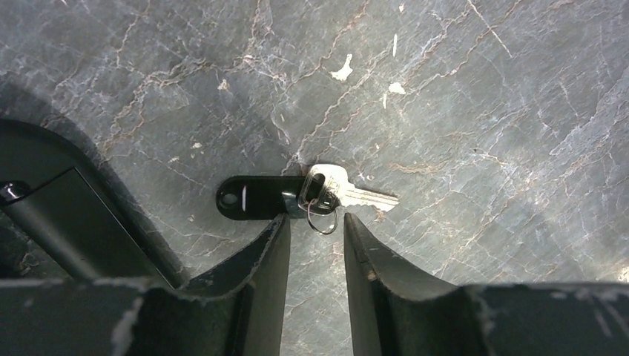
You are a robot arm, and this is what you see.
I want to know how far the point at (416, 75) is from the camera. (in millimetres) Answer in JSON. -> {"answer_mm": 134}
Length of the straight line joining the point at (375, 262) and the point at (93, 84), in millimetres? Answer in JSON. -> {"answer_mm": 109}
Check whether the distance from the camera to the point at (460, 186) exceeds 320 mm. Answer in JSON. -> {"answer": false}
Could you check which is nearer to the camera, the point at (375, 262) or the point at (478, 81)? Answer in JSON. -> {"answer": "point at (375, 262)"}
Of the point at (228, 124) and the point at (215, 259), which has the smaller depth? Answer in JSON. -> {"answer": "point at (228, 124)"}
What's the camera's distance to the point at (93, 84), in millimetres? Answer in JSON. -> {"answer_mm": 108}
